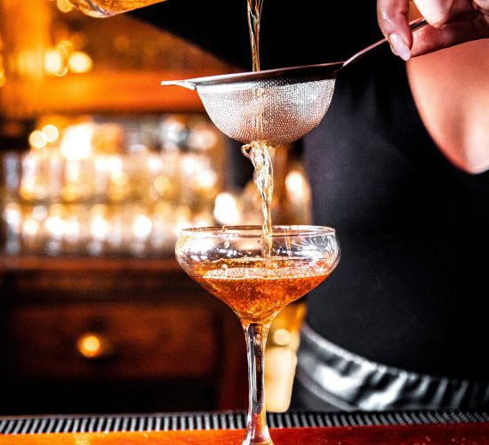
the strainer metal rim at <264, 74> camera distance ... 657mm
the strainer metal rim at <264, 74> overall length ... 106mm
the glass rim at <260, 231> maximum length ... 89mm
